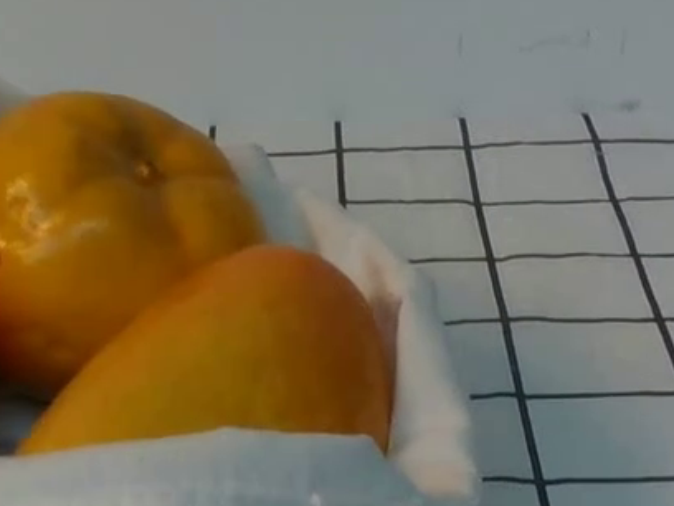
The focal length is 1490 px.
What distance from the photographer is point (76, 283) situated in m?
0.35

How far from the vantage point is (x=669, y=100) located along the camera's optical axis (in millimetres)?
574

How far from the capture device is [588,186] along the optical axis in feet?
1.74

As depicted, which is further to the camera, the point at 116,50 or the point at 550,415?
the point at 116,50

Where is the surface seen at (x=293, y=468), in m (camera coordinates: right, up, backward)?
(-0.008, -0.042, -0.286)

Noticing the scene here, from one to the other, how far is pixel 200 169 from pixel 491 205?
6.09 inches

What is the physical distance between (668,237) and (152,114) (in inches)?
7.50

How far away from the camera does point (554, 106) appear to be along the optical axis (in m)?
0.57

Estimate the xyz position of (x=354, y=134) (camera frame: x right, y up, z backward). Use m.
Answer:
(0.006, 0.043, -0.562)

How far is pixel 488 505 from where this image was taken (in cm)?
37.5

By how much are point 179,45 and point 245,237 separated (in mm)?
193

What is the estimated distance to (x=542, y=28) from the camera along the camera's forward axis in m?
0.56

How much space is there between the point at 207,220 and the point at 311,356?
6.4cm

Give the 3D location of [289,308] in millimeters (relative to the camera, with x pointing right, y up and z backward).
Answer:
(-10, -12, -329)

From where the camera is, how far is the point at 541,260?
482 millimetres

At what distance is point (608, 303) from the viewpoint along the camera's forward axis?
46.0 centimetres

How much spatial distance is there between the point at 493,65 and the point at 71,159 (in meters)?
0.24

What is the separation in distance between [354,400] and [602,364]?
0.13 m

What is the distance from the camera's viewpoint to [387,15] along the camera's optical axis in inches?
21.70
